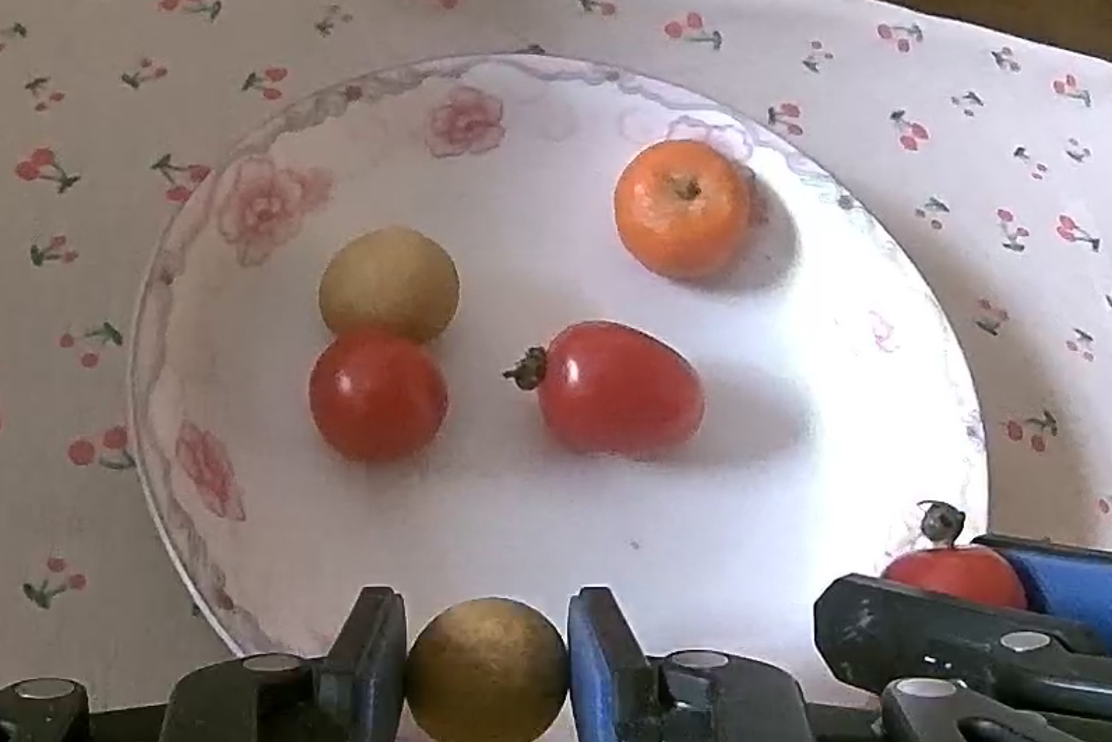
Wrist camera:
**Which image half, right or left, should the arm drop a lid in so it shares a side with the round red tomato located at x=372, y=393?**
left

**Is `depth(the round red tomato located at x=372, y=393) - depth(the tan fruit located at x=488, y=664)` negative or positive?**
positive

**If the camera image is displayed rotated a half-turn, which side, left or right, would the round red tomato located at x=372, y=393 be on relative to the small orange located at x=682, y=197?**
right

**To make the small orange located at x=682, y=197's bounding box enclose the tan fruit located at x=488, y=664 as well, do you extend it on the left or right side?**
left

